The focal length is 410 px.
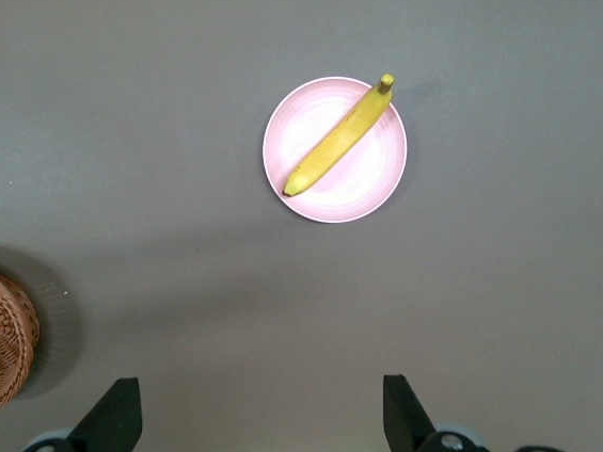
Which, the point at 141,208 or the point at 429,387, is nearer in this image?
the point at 141,208

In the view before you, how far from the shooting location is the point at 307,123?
1.899 ft

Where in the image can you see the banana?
[339, 141]

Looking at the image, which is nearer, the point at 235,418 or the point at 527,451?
the point at 527,451

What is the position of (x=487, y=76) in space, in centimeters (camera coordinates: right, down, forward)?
(25.8, -20.9, 58.3)

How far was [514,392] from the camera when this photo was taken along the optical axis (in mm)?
661

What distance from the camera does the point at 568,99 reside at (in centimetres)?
59.1

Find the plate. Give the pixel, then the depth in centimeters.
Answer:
[374,184], 58.9 centimeters

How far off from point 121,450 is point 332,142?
0.46 metres

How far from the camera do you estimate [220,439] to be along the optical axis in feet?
2.17

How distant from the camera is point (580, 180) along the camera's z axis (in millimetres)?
609

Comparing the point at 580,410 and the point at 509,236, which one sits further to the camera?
the point at 580,410

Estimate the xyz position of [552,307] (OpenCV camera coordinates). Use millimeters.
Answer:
(386, 126, 639)

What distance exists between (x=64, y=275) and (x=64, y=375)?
0.546 ft

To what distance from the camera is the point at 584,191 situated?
2.006ft

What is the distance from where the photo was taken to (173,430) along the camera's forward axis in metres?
0.66

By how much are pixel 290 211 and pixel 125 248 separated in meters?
0.25

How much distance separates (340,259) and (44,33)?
0.52 m

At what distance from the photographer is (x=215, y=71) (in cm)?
57.1
